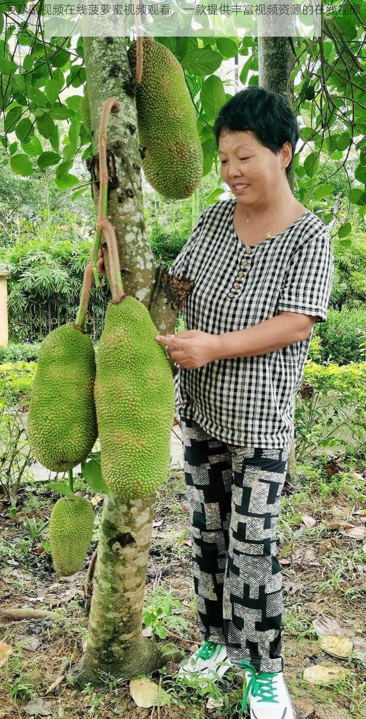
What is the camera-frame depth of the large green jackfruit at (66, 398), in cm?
96.0
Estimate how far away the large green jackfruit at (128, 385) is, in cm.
91.8
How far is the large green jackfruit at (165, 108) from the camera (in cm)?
123.8
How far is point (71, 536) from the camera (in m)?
1.09
